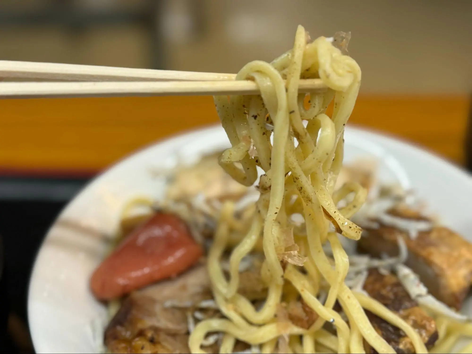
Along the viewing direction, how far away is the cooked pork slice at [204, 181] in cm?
37.1
